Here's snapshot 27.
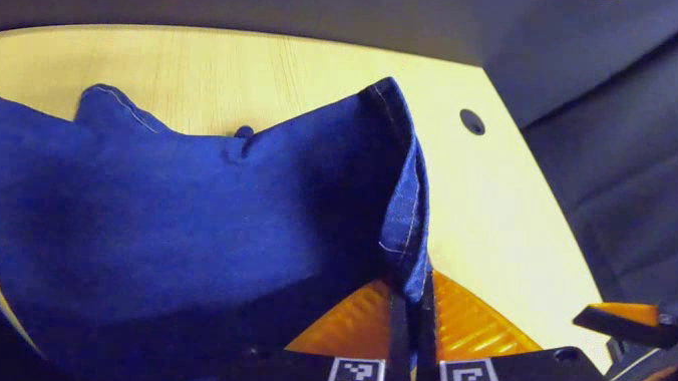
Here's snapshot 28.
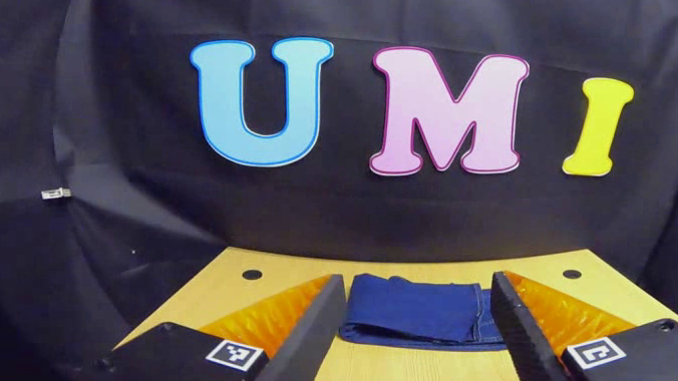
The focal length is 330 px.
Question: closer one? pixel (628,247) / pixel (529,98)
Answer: pixel (529,98)

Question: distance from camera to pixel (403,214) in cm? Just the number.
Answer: 80

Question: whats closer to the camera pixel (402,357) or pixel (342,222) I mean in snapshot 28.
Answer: pixel (402,357)

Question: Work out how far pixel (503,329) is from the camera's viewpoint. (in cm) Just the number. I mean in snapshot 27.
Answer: 8

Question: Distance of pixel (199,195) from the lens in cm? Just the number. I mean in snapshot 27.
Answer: 19

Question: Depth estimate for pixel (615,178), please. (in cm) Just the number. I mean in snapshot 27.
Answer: 48

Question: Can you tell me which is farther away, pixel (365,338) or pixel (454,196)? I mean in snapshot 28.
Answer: pixel (454,196)

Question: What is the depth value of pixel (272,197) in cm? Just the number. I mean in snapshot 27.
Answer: 20

